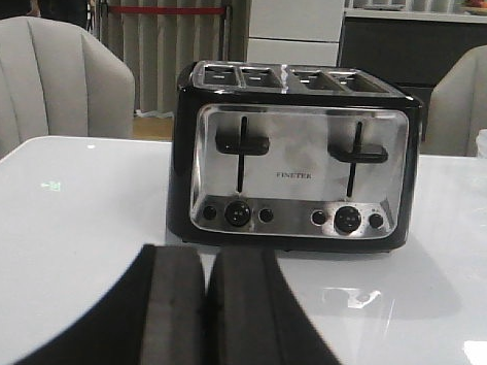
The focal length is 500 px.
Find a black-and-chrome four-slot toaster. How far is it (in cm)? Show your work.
Pixel: (293, 158)
Edge pixels: (171, 149), (416, 165)
Apparent size = sqrt((416 - 171)^2 + (165 - 149)^2) = 246 px
True size ≈ 25.0 cm
Distance = focal length * true size / apparent size = 500 * 25.0 / 246 = 50.8 cm
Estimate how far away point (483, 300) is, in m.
0.486
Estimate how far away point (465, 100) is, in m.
1.644
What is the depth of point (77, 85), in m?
1.601
